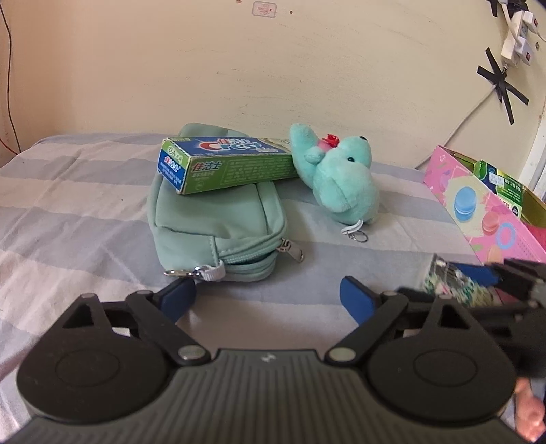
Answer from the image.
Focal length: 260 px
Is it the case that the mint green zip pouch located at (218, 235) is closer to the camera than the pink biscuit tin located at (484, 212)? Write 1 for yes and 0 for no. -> 1
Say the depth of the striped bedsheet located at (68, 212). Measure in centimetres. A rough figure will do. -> 19 centimetres.
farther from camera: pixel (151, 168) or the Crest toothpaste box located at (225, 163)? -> Pixel (151, 168).
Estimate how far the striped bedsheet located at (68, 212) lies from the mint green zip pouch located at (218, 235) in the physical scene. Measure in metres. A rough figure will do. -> 0.17 metres.
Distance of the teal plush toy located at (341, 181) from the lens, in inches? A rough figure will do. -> 8 inches.
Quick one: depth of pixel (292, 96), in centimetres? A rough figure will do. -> 36 centimetres.
